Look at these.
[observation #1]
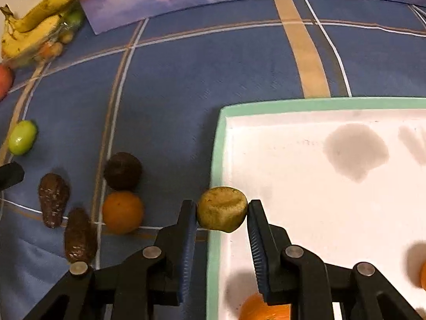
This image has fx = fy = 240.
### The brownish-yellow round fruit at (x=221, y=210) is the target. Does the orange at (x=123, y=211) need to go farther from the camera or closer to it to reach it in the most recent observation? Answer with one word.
closer

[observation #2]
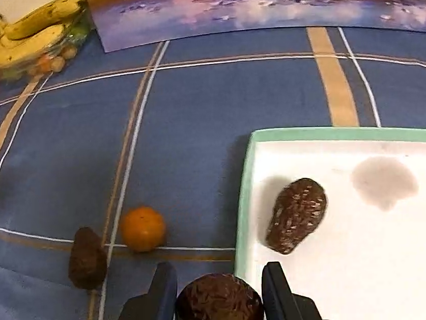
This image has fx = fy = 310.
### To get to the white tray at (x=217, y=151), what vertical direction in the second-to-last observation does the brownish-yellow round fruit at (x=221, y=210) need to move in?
up

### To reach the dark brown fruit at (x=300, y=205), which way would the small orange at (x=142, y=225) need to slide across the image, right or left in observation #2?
right

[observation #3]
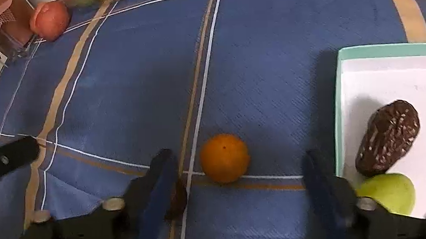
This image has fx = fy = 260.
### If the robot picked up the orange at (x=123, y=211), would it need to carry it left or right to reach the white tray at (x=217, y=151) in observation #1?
right

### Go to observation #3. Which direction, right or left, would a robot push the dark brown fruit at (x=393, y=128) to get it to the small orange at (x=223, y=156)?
left

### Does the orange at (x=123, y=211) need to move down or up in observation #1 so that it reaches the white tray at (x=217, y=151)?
up

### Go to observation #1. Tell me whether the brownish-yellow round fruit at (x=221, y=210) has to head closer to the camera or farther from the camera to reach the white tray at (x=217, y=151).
farther

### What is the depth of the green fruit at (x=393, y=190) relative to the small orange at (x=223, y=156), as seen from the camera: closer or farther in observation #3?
closer

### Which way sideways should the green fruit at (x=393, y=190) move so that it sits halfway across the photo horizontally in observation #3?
left

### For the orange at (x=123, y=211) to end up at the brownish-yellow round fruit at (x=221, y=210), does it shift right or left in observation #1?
right

